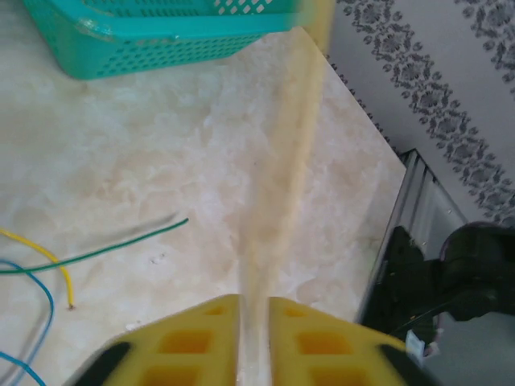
Question: Does the teal basket near (215, 35) lie left or right of the jaws? Answer in a sentence.
Answer: Compared with the jaws, the teal basket near (215, 35) is off to the left.

Question: Can you tell how far the teal basket near (215, 35) is from the camera (inches)? Answer in a sentence.
Answer: In this image, the depth of the teal basket near (215, 35) is roughly 8.8 inches.

